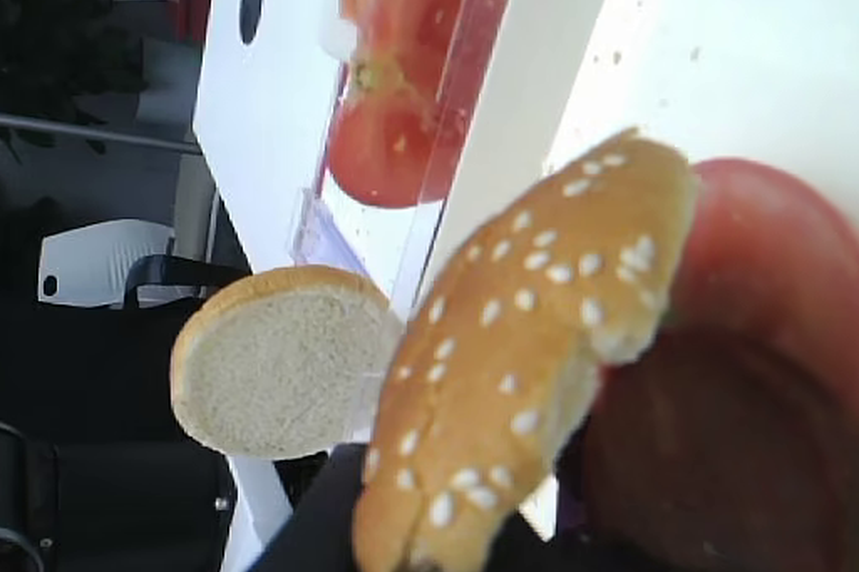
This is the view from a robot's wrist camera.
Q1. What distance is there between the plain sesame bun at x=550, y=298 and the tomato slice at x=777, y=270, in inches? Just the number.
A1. 3.0

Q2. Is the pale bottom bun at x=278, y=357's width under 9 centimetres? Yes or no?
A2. yes

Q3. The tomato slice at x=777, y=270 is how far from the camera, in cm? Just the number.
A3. 13.7

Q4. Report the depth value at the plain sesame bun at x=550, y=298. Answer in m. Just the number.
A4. 0.079

